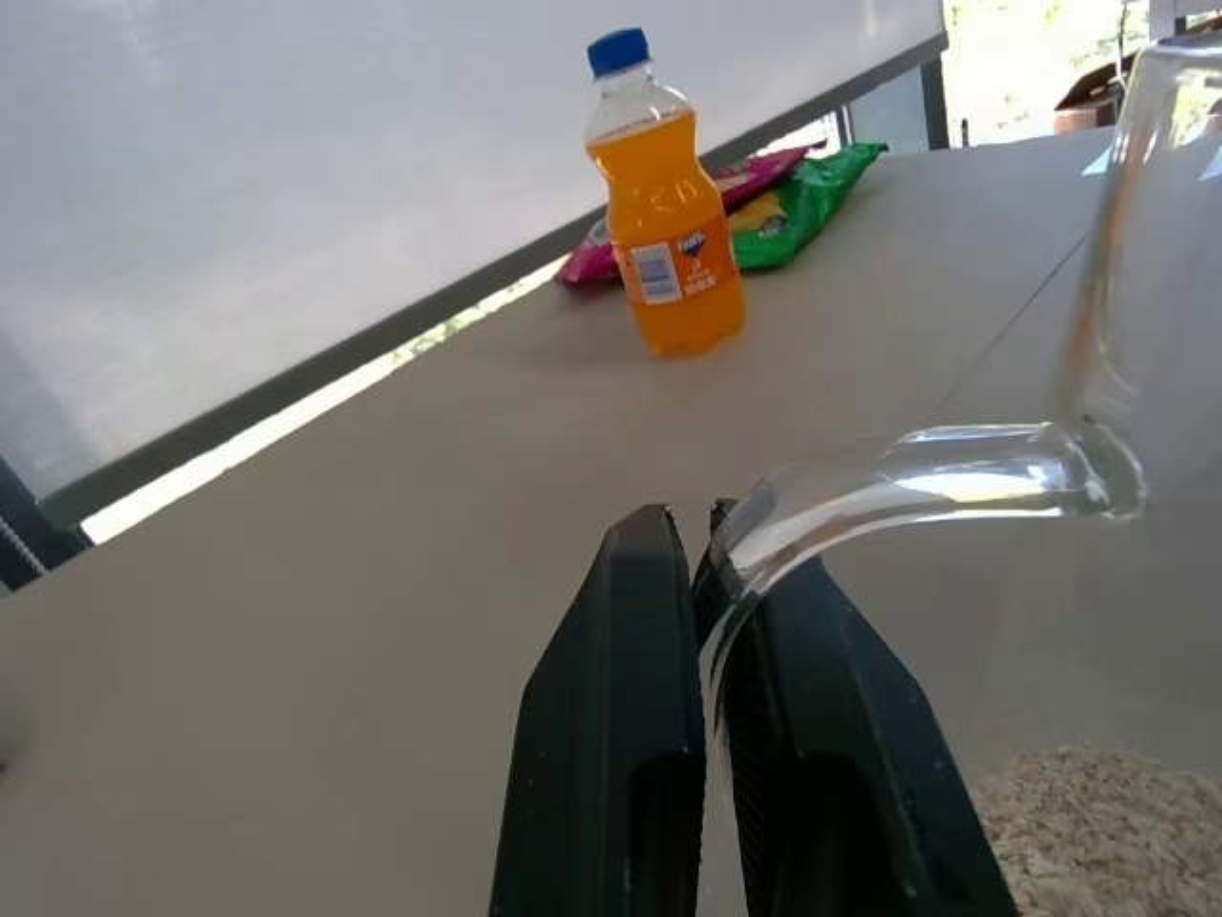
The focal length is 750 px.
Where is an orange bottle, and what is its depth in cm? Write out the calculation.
Pixel: (669, 230)
Opposite edges: (607, 205), (709, 179)
Apparent span = sqrt((709 - 607)^2 + (205 - 179)^2) = 105 px
Physical span ≈ 5.4 cm
Depth = focal length * physical span / apparent span = 750 * 5.4 / 105 = 38.6 cm
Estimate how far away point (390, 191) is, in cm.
70.1
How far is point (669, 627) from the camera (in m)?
0.07
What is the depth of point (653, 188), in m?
0.38
